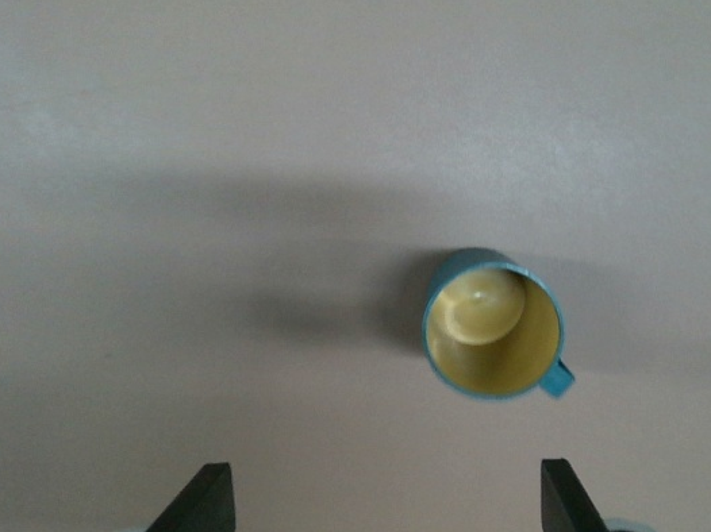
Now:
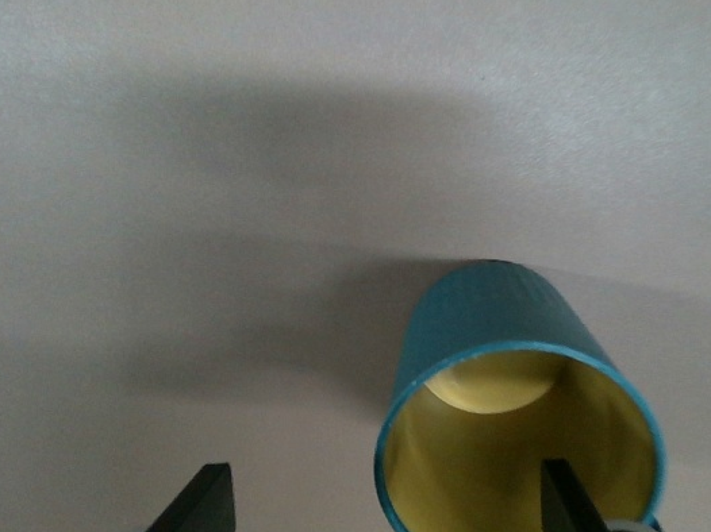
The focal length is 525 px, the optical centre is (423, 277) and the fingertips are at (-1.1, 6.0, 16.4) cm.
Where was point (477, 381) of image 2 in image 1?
[470, 322]
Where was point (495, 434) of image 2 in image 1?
[485, 349]
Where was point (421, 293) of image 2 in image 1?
[433, 269]
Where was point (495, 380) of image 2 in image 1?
[481, 320]
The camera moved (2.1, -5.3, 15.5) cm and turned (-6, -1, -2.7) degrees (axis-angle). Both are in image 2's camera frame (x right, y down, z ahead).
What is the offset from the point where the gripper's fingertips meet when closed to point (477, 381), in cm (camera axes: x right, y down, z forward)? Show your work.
In image 1: (470, 322)
Lens distortion: small
Without the rotation = (470, 322) rotated by (6, 1, 2.7) degrees = (478, 269)
Parallax in y = 269 − 381 = -112 px
Pixels from centre = 269 − 277 = -8 px
Depth = (focal length × move down − pixels from centre × move ahead) / parallax = (525 × (-5.3) − (-8) × 15.5) / (-112) = (-2782.5 − (-124)) / (-112) = -2658.5 / (-112) = 23.7 cm
Right of the camera = (x − centre x) × depth / focal length = (477 − 423) × 23.7 / 525 = 2.4 cm
Down from the camera = (y − centre y) × depth / focal length = (381 − 277) × 23.7 / 525 = 4.7 cm
Offset = (right, down, depth) − fingertips = (2.4, 4.7, 23.7) − (-1.1, 6.0, 16.4) = (3.5, -1.3, 7.3) cm
Between the fingers? no
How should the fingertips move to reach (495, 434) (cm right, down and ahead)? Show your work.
In image 1: (485, 349)
Lens distortion: small
Without the rotation = (485, 349) rotated by (6, 1, 2.7) degrees = (492, 297)
Parallax in y = 297 − 434 = -137 px
Pixels from centre = 297 − 277 = 20 px
Depth = (focal length × move down − pixels from centre × move ahead) / parallax = (525 × (-5.3) − 20 × 15.5) / (-137) = (-2782.5 − 310) / (-137) = -3092.5 / (-137) = 22.6 cm
Right of the camera = (x − centre x) × depth / focal length = (495 − 423) × 22.6 / 525 = 3.1 cm
Down from the camera = (y − centre y) × depth / focal length = (434 − 277) × 22.6 / 525 = 6.8 cm
Offset = (right, down, depth) − fingertips = (3.1, 6.8, 22.6) − (-1.1, 6.0, 16.4) = (4.2, 0.8, 6.2) cm
Between the fingers? no
